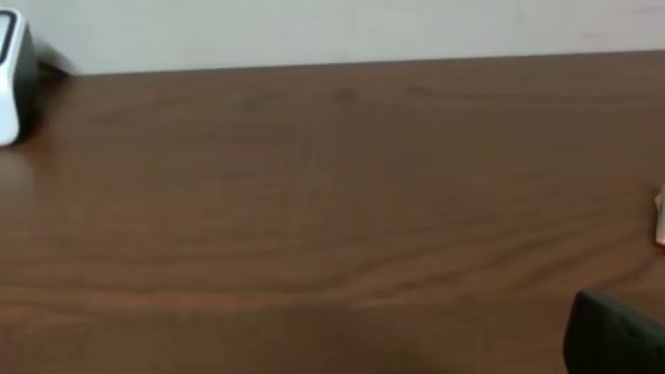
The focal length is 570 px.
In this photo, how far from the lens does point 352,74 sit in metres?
0.616

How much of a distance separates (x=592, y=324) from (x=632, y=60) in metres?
0.673

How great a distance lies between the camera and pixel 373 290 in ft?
1.153

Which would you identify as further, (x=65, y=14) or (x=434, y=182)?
(x=65, y=14)

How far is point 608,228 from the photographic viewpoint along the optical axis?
41.7cm

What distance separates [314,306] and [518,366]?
0.112m

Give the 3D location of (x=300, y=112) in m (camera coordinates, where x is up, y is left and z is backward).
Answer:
(0.071, 0.032, -0.538)

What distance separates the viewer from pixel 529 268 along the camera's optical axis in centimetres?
37.7

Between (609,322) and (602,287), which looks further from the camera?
(602,287)

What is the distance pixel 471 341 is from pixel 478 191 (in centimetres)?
14.8

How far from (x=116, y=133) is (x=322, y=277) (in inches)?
9.95

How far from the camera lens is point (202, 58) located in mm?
602

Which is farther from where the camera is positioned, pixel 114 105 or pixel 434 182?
pixel 114 105

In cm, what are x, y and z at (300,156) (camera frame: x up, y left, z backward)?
(2.6, 2.8, -47.5)

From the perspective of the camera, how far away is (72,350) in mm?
299

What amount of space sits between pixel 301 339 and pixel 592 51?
0.541 meters

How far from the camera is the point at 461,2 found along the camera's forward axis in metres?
0.620

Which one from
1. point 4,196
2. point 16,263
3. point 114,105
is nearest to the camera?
point 16,263

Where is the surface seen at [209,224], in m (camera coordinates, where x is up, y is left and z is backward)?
(-0.026, 0.087, -0.393)

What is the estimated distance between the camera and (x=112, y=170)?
443 millimetres

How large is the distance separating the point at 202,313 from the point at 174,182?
0.140 metres

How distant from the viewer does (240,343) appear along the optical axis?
0.311 metres

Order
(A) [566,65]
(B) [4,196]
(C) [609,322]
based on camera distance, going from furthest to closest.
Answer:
(A) [566,65]
(B) [4,196]
(C) [609,322]
